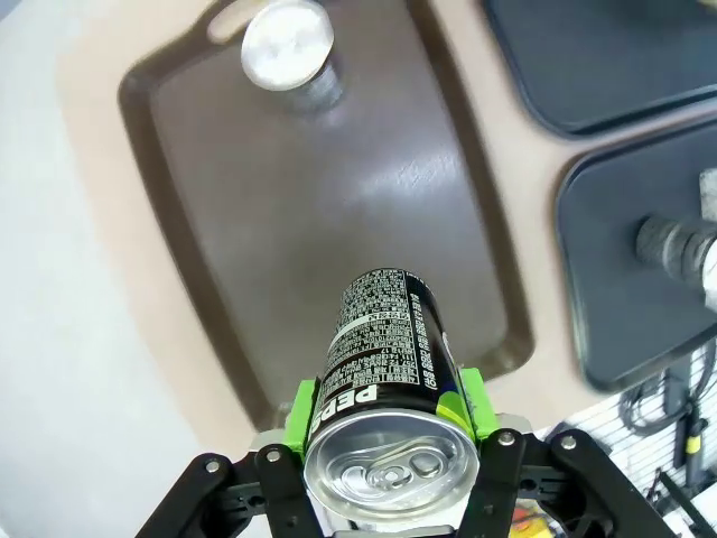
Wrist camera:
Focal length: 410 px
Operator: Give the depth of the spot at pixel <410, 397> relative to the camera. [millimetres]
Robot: about 107mm
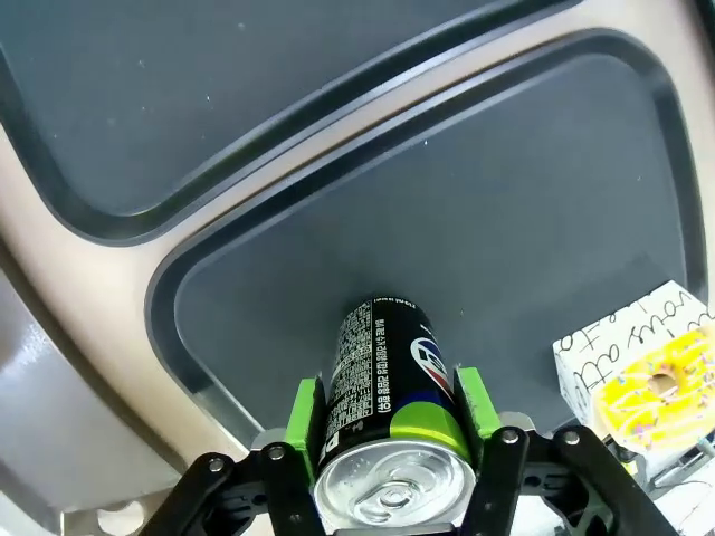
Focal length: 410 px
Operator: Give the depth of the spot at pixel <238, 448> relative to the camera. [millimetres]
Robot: about 258mm
